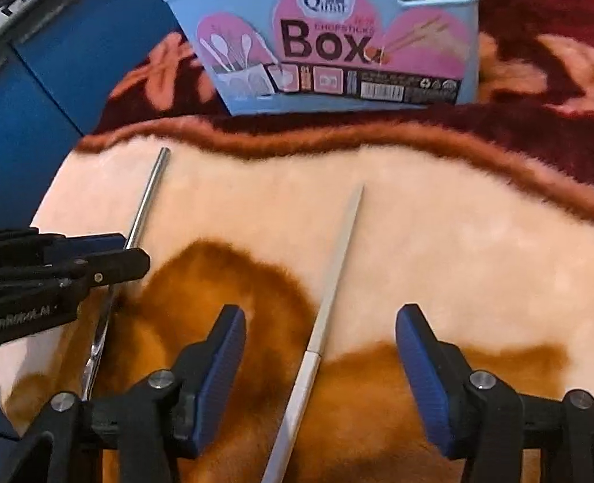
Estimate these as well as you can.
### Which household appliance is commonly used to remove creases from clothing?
An iron.

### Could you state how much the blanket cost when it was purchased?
That cannot be determined from the photo.

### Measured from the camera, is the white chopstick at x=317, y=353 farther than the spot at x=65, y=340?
No.

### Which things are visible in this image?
A light blue box, a pale tapered stick, a shiny metal rod, robotic gripper parts and a fluffy blanket are visible.

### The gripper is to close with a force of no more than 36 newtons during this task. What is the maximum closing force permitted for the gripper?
36 newtons.

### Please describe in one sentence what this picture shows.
Black and blue gripper fingers are positioned over a plush patterned blanket on which slender utensils and a labelled container are placed.

